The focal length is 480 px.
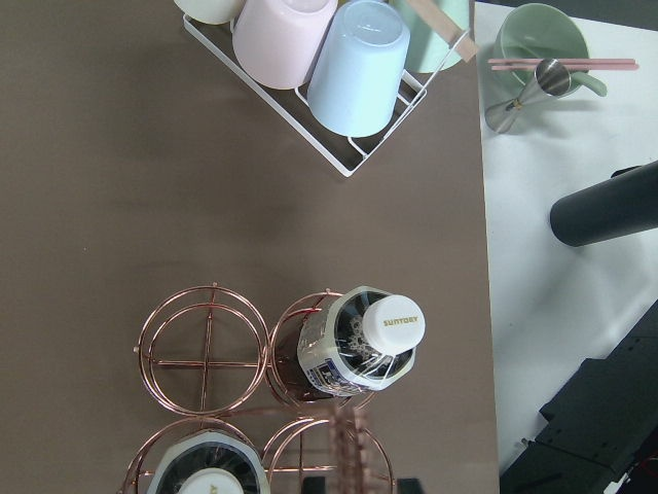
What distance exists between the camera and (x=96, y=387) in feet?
1.342

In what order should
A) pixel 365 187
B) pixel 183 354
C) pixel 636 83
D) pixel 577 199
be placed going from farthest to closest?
pixel 636 83, pixel 577 199, pixel 365 187, pixel 183 354

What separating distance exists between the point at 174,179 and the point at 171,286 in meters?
0.101

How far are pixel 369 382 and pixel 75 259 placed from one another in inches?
11.20

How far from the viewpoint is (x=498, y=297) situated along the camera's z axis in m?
0.610

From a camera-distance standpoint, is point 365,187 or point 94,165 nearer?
point 94,165

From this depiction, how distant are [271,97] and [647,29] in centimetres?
64.5

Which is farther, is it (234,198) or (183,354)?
(234,198)

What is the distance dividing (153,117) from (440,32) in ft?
0.901

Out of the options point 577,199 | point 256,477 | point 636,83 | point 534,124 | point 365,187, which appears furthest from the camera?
point 636,83

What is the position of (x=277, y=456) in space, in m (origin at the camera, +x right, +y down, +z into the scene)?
(-0.047, 0.185, 0.429)

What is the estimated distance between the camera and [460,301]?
19.34 inches

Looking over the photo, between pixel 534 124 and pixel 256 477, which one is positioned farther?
pixel 534 124

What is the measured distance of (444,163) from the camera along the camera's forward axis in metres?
0.515

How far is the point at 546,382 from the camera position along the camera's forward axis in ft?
1.970

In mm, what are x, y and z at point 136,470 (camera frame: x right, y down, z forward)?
(-163, 187, 404)

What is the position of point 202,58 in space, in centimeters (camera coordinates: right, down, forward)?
(-12.8, -19.2, 47.9)

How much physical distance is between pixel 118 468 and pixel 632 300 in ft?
2.138

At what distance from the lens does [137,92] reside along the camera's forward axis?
45.9 centimetres

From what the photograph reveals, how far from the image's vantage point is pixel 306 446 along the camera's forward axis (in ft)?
1.433

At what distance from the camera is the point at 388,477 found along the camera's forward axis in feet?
1.455

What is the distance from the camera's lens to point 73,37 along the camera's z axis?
45.6 centimetres

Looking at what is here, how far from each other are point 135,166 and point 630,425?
0.539 metres
